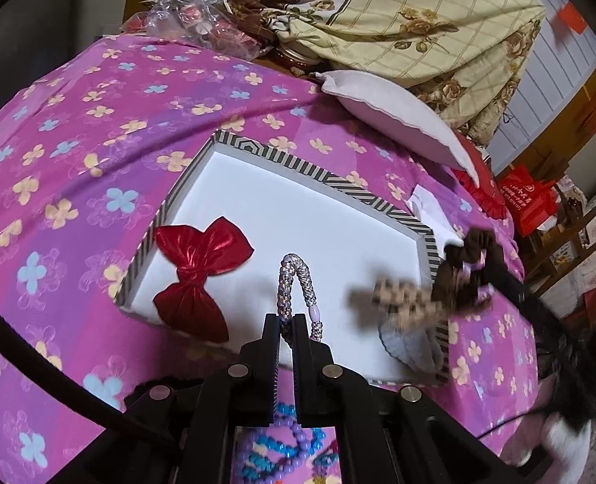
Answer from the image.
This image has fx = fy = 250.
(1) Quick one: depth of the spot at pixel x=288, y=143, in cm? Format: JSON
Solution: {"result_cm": 36.9}
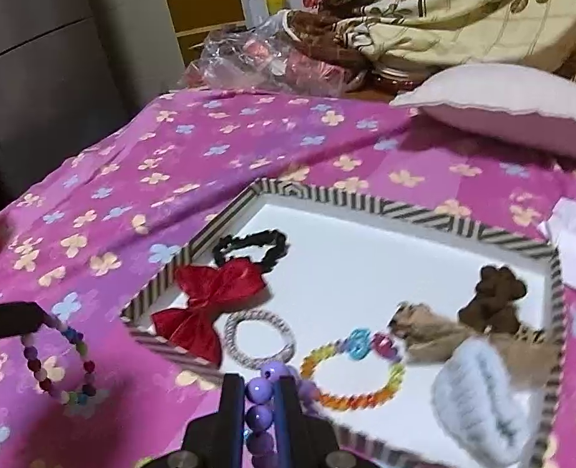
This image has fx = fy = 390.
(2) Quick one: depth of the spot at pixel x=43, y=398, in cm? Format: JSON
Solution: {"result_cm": 26.9}
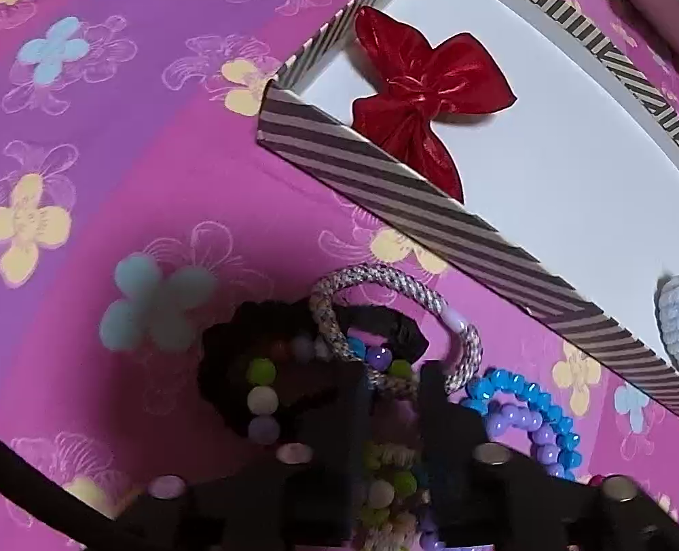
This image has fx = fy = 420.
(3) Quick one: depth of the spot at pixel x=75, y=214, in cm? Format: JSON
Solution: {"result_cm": 13.1}
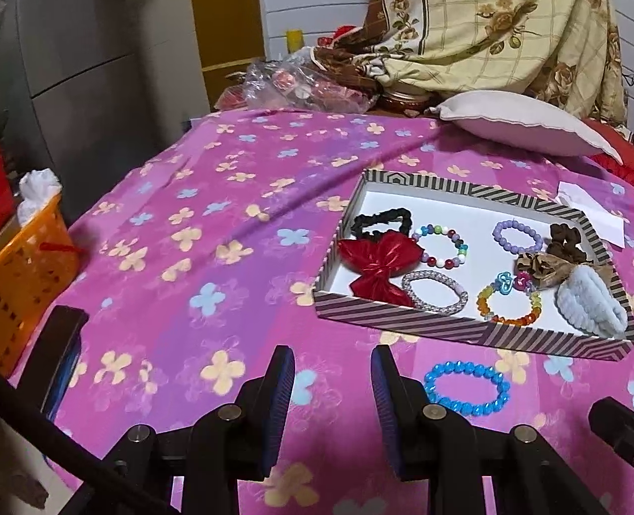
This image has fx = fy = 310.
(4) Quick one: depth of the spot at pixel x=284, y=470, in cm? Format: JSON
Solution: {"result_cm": 17.7}
